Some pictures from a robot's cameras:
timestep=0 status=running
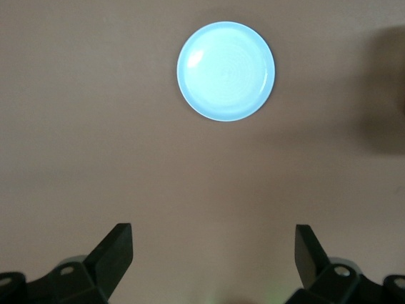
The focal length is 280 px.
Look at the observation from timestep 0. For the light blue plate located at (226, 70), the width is 18.8 cm.
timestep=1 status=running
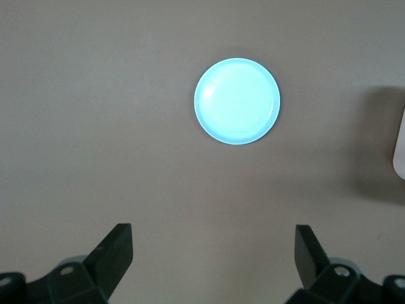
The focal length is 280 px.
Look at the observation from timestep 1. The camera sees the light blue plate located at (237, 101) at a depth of 60.9 cm.
